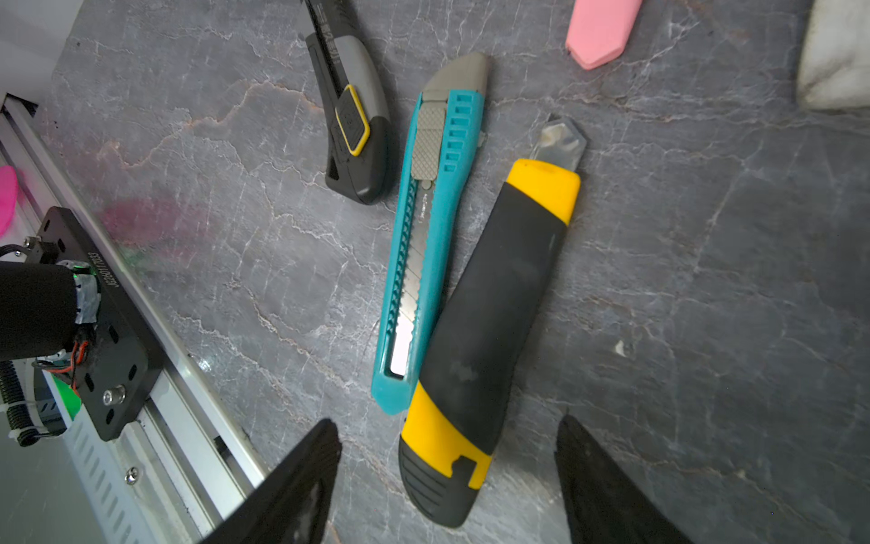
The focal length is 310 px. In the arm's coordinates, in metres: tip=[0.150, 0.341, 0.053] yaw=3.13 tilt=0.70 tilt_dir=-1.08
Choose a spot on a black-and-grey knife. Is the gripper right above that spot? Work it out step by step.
Black-and-grey knife: pixel (352, 119)
Spot straight below the gripper: (467, 413)
Error right in the picture ≈ -0.052 m
Error up in the picture ≈ 0.120 m
Picture right, in the arm's axes = (cos(yaw), sin(yaw)) = (cos(3.13), sin(3.13)) = (-1.000, 0.012)
Picture up, in the arm's axes = (-sin(yaw), cos(yaw)) = (-0.012, -1.000)
Move = error right · picture right + error up · picture up = -0.052 · (-1.000, 0.012) + 0.120 · (-0.012, -1.000) = (0.051, -0.121) m
Target = tip + move = (0.150, 0.341) + (0.051, -0.121) = (0.201, 0.220) m
Length of the move = √(0.051² + (-0.121)²) = 0.131 m
Lined up (within 0.02 m)? 0.131 ≥ 0.02, so no
